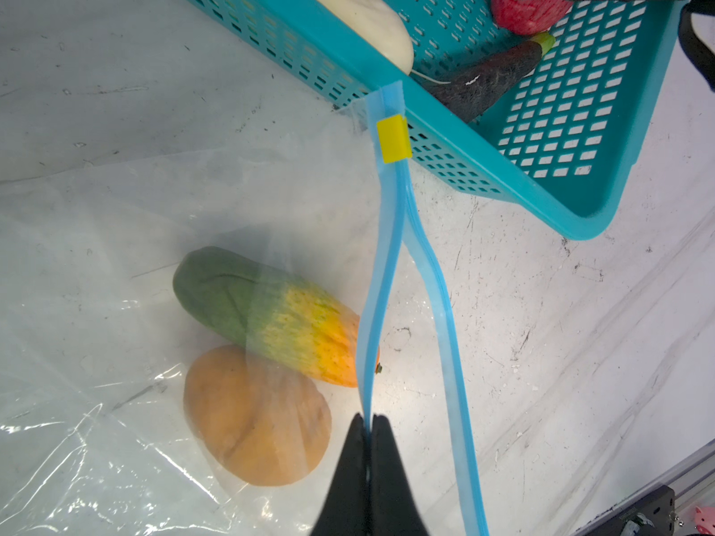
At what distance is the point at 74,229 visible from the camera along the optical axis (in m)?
0.176

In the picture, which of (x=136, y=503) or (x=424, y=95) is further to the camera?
(x=136, y=503)

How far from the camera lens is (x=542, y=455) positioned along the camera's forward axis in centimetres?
32.1

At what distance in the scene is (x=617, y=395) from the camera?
14.23 inches

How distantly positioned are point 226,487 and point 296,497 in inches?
2.02

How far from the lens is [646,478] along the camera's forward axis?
0.397 m

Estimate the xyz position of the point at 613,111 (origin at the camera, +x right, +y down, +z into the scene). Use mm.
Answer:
(165, -94, 185)

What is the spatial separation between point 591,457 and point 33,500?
0.500m

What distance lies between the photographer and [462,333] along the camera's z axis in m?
0.273

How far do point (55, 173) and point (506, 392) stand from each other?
0.375 meters

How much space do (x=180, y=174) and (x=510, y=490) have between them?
39.6cm

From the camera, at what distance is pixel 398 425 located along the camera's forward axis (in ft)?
0.842

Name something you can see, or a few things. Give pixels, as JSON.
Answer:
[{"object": "light-blue zipper", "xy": [384, 259]}, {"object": "yellow slider", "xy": [393, 139]}]

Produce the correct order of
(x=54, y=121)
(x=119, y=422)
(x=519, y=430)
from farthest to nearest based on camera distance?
1. (x=519, y=430)
2. (x=119, y=422)
3. (x=54, y=121)

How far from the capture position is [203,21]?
0.618ft

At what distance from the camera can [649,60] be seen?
0.587 feet

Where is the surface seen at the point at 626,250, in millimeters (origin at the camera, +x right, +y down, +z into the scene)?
(325, -20, 349)

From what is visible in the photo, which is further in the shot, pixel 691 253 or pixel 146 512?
pixel 691 253
